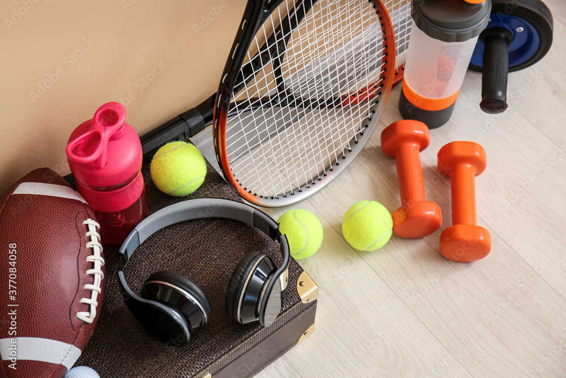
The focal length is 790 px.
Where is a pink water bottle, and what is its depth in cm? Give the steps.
Location: (109, 170)
Edge pixels: (99, 108), (121, 241)
Size in the image = √((121 − 99)² + (241 − 108)²) = 135 px
True size ≈ 13.6 cm
Distance = focal length × true size / size in the image = 790 × 13.6 / 135 = 79.6 cm
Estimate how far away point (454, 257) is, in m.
1.01
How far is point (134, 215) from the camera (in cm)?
89.0
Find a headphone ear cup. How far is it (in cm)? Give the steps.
Location: (241, 283)
Edge pixels: (228, 315), (255, 251)
Size in the image = √((255 − 228)² + (315 − 251)²) = 69 px
True size ≈ 7.1 cm
Distance = focal length × true size / size in the image = 790 × 7.1 / 69 = 81.3 cm
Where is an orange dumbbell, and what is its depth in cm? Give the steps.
Location: (463, 202)
Edge pixels: (461, 141), (466, 262)
Size in the image = √((466 − 461)² + (262 − 141)²) = 121 px
True size ≈ 15.5 cm
Distance = focal length × true size / size in the image = 790 × 15.5 / 121 = 101.2 cm
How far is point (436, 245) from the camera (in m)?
1.03
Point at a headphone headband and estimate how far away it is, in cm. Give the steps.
Location: (187, 215)
Edge pixels: (119, 278), (277, 224)
Size in the image = √((277 − 119)² + (278 − 224)²) = 167 px
True size ≈ 18.8 cm
Distance = focal length × true size / size in the image = 790 × 18.8 / 167 = 88.9 cm
